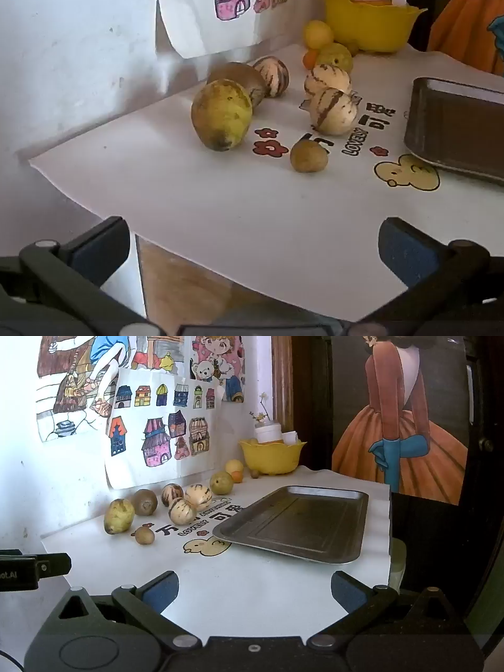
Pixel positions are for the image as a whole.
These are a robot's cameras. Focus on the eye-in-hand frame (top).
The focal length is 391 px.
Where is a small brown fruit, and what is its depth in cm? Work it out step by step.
Pixel: (308, 156)
Opposite edges: (290, 156), (328, 156)
Apparent size = 328 - 290 = 38 px
Actual size ~ 3.0 cm
Distance from the camera = focal length * actual size / apparent size = 391 * 3.0 / 38 = 30.9 cm
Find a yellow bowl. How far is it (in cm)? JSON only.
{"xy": [371, 23], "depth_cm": 66.0}
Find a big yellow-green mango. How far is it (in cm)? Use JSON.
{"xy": [221, 116], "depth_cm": 30.7}
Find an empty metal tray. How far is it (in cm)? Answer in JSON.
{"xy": [492, 138], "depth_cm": 40.9}
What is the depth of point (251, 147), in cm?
33.8
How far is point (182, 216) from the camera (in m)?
0.244
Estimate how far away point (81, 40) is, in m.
0.296
